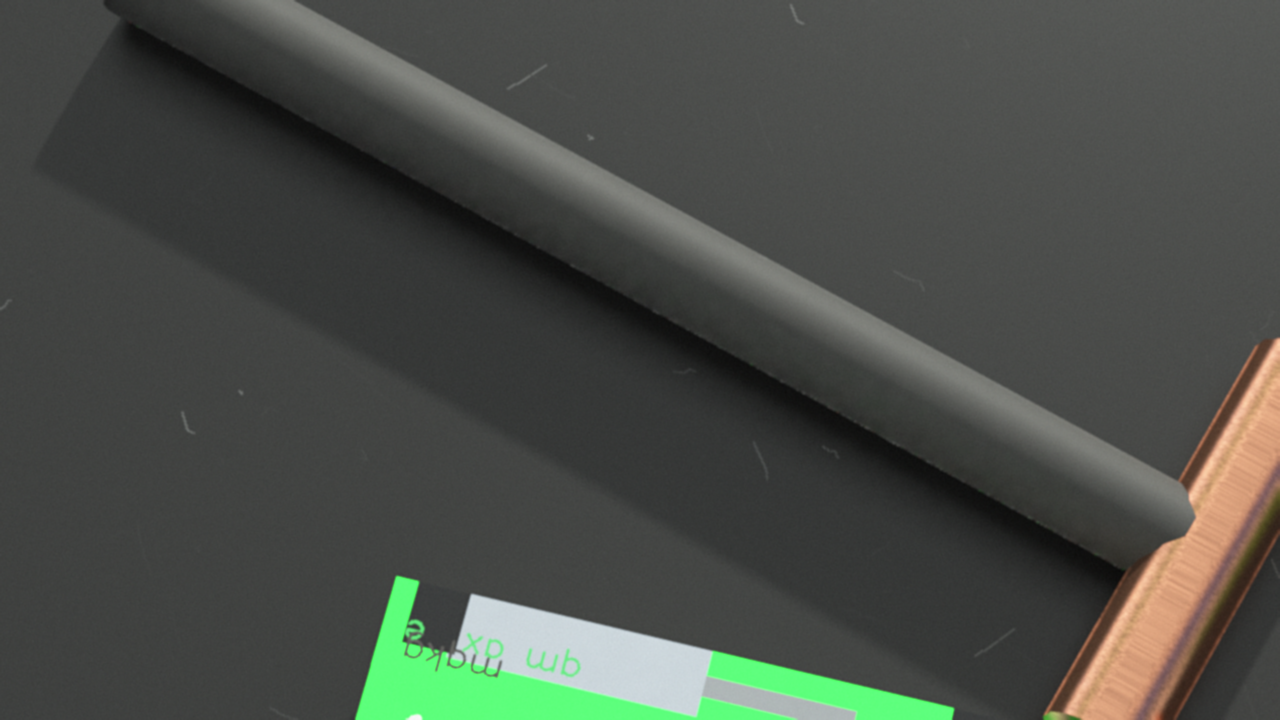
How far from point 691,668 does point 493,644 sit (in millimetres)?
47

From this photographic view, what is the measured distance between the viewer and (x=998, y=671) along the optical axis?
32.59 inches

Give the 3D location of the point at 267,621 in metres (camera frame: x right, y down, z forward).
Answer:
(-0.090, 0.063, 0.831)

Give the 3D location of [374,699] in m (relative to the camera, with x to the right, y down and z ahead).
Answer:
(-0.062, 0.079, 0.808)

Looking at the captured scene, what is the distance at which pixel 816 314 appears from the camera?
0.836 meters

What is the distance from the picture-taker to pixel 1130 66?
891 mm

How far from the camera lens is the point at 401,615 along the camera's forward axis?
0.816 metres

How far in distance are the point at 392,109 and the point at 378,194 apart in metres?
0.028

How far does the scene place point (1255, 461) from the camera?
821 mm

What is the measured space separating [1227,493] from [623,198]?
0.534ft

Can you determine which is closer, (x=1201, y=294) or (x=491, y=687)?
(x=491, y=687)

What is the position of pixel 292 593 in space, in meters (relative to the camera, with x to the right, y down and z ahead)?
(-0.084, 0.056, 0.834)

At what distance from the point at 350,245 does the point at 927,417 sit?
6.06 inches

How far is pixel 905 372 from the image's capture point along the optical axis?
2.723ft

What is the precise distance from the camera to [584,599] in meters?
0.834

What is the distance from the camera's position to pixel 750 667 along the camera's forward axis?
2.663 ft

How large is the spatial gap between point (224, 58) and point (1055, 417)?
227mm

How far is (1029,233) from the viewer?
0.872 meters

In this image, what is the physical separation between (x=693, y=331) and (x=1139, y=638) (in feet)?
0.439

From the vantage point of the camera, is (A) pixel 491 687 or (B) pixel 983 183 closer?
(A) pixel 491 687
